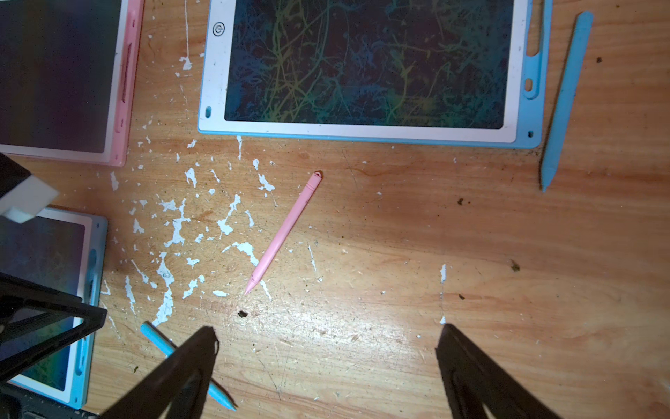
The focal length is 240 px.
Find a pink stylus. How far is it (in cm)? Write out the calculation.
Location: (283, 234)
Edges: (246, 294), (320, 171)
Size in the image = sqrt((320 - 246)^2 + (294 - 171)^2) = 144 px
Physical size: about 12.1 cm
Distance = focal length * physical size / size in the image = 240 * 12.1 / 144 = 20.2 cm
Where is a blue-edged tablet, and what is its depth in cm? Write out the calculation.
Location: (362, 65)
Edges: (204, 59), (546, 74)
Size in the image = sqrt((546 - 204)^2 + (74 - 59)^2) = 342 px
Physical size: about 28.8 cm
Distance = focal length * physical size / size in the image = 240 * 28.8 / 342 = 20.2 cm
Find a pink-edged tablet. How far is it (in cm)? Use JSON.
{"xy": [54, 72], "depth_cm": 27.3}
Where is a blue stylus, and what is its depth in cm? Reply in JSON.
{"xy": [155, 335], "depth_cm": 23.0}
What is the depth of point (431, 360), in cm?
17.7
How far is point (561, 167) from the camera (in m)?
0.166
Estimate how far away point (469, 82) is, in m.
0.179
